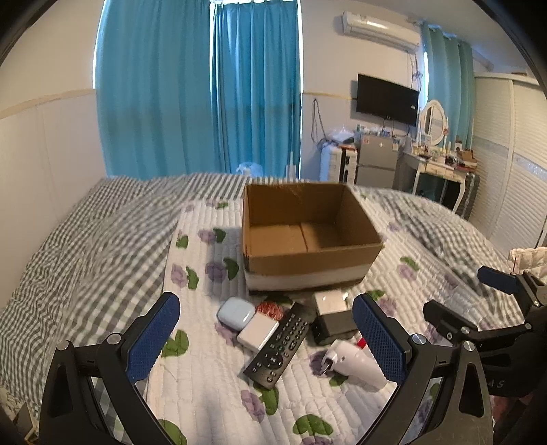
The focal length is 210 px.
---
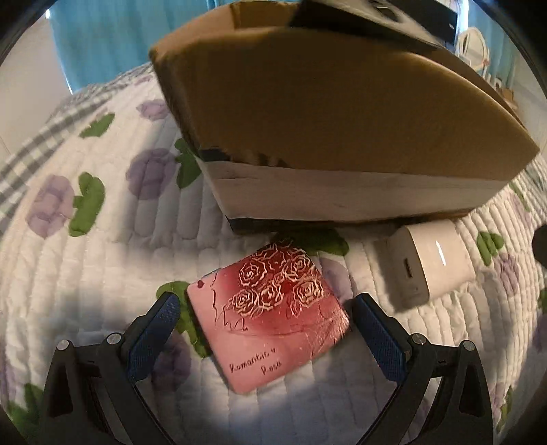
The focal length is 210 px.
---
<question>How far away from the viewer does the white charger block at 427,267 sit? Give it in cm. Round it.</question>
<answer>~8 centimetres.</answer>
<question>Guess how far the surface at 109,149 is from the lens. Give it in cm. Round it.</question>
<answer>~11 centimetres.</answer>
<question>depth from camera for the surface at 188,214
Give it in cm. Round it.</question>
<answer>~11 centimetres.</answer>
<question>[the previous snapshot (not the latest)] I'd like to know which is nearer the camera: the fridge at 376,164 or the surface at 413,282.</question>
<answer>The surface at 413,282.</answer>
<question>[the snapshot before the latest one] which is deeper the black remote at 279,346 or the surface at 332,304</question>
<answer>The surface at 332,304.</answer>
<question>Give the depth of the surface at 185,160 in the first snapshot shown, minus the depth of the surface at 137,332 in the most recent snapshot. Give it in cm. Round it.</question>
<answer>144 centimetres.</answer>
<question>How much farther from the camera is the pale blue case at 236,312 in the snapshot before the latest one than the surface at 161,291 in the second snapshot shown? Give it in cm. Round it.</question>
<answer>20 centimetres.</answer>
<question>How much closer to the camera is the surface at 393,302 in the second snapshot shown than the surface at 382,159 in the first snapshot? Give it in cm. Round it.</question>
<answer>150 centimetres.</answer>
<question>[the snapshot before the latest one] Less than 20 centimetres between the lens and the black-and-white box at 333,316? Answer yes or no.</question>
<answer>No.</answer>
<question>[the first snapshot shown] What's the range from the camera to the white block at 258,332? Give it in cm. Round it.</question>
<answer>~26 centimetres.</answer>
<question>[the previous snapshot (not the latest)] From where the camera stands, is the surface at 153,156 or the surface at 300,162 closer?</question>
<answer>The surface at 153,156.</answer>
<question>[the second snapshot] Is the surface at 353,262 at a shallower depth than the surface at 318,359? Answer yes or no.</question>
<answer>No.</answer>
